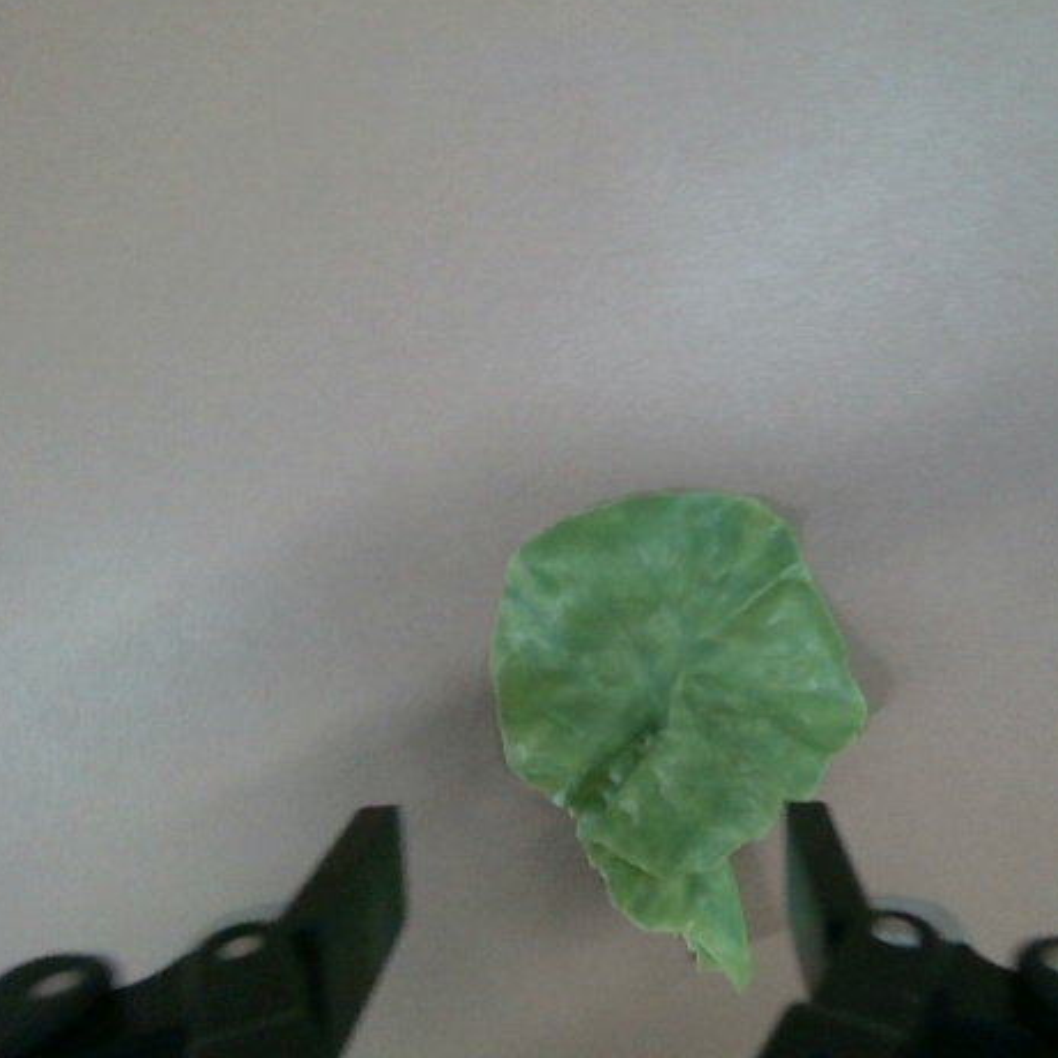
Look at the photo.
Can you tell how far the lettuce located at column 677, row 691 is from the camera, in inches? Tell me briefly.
The z-distance from the camera to the lettuce located at column 677, row 691 is 10.6 inches.
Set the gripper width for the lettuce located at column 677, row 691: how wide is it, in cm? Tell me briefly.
The real width of the lettuce located at column 677, row 691 is roughly 10.8 centimetres.
